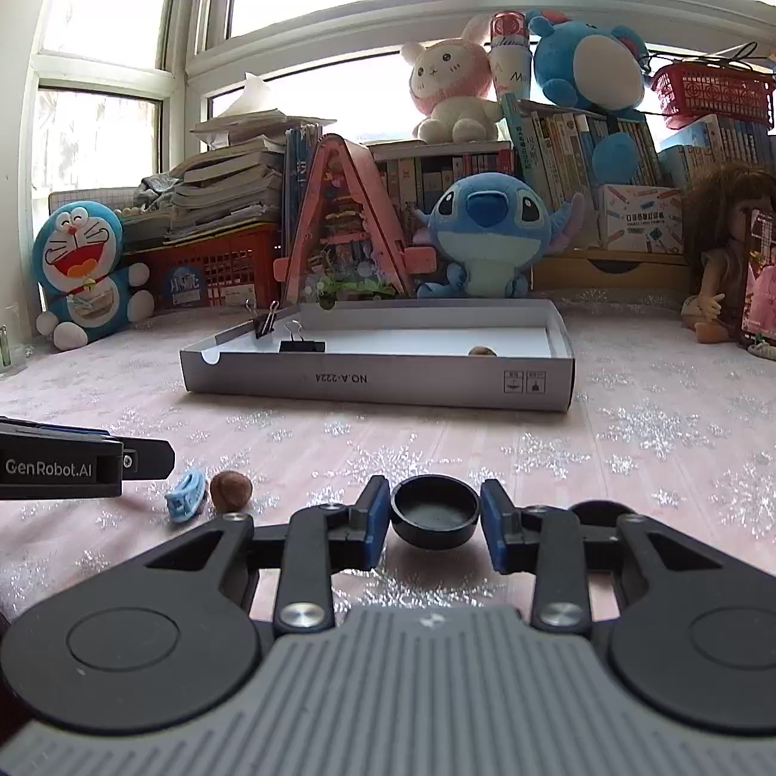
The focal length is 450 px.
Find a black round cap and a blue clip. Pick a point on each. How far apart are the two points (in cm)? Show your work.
Black round cap: at (435, 517), depth ≈ 15.1 cm
Blue clip: at (186, 496), depth ≈ 17.6 cm
Offset across the image ≈ 11.4 cm
Depth offset = 17.6 − 15.1 = 2.5 cm
Total distance = √(offset across the image² + depth offset²) = √(11.4² + 2.5²) = 11.7 cm
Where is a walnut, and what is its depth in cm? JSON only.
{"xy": [231, 490], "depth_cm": 18.1}
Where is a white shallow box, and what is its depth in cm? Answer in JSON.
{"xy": [380, 379], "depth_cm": 29.3}
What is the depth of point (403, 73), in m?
0.73
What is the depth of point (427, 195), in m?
0.65
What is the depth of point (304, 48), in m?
0.72
